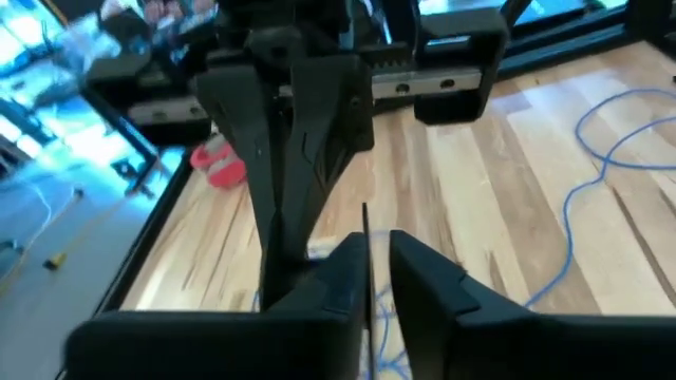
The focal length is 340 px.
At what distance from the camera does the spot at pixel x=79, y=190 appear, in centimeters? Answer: I'd say 308.9 centimeters.
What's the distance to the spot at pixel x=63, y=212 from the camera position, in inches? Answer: Looks like 113.1 inches.
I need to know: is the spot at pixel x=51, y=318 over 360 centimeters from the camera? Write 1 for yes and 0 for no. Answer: 0
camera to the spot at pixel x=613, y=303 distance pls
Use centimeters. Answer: Estimated at 25.5 centimeters.
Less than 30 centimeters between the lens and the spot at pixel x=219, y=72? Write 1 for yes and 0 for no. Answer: 1
